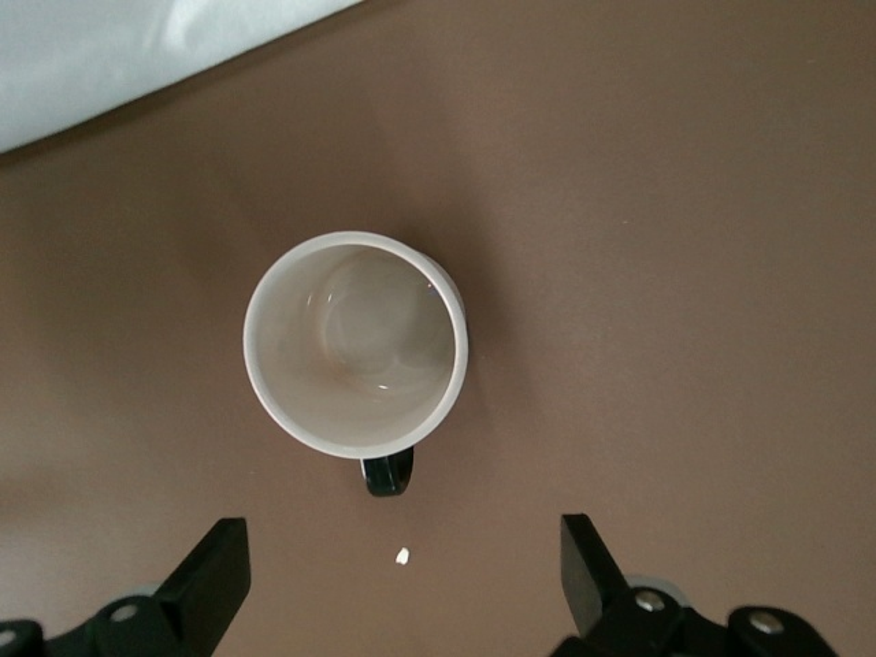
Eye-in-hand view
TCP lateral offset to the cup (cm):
left 4
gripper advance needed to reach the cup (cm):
15
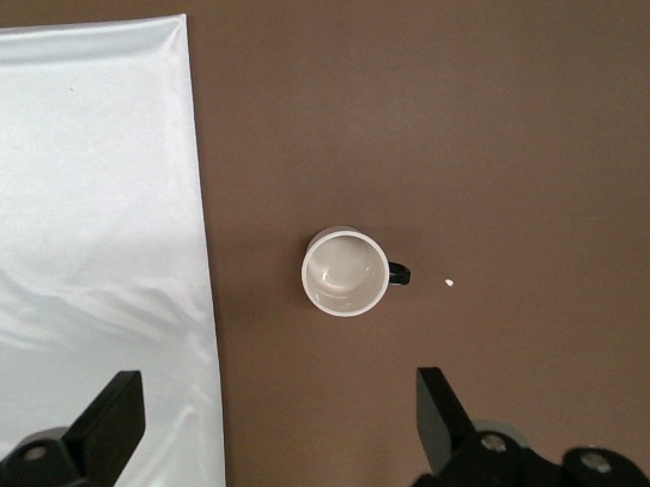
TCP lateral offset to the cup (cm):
right 6
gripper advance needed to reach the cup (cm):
42
